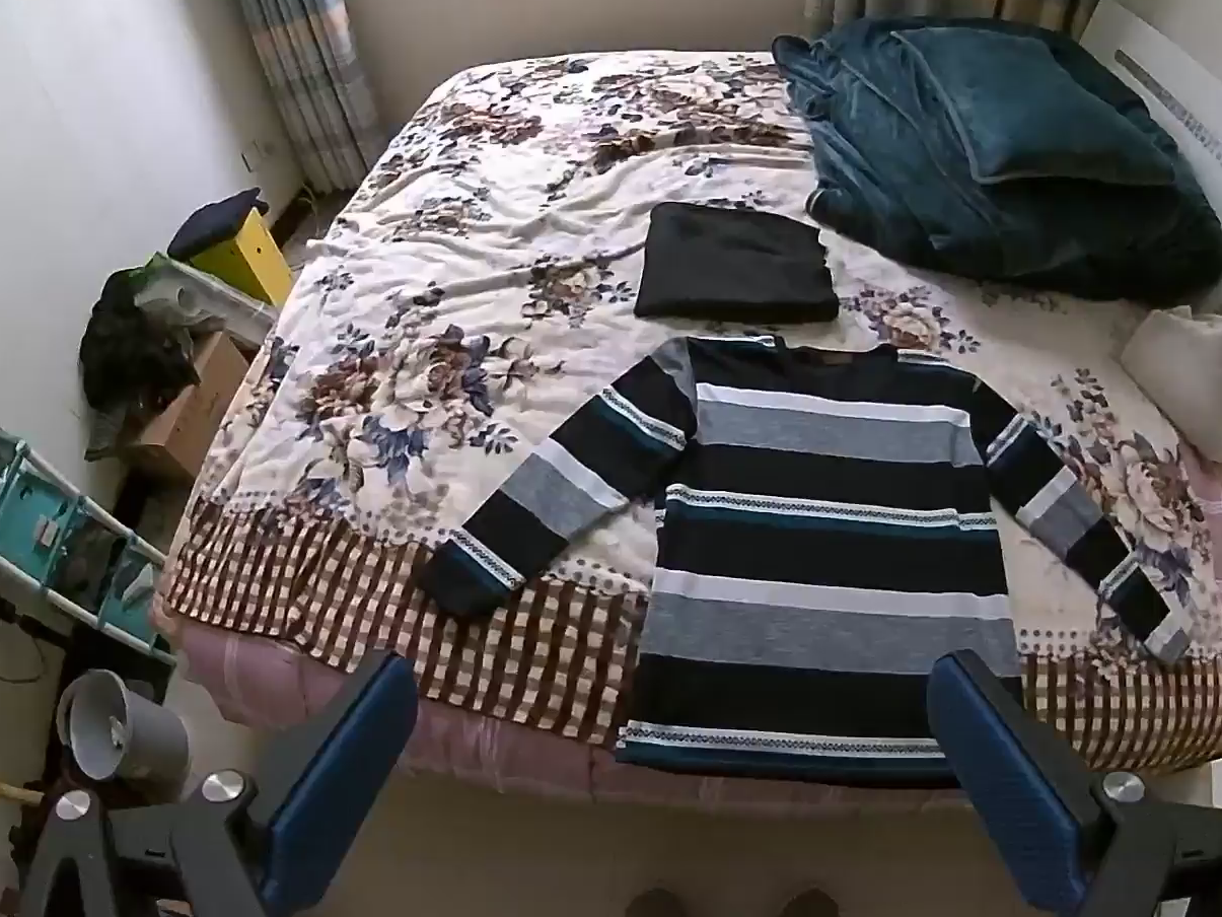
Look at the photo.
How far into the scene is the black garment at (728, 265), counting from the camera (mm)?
921 mm

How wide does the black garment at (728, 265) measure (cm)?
29 cm

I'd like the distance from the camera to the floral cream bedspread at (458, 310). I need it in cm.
93 cm

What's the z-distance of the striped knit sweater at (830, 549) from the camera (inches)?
27 in

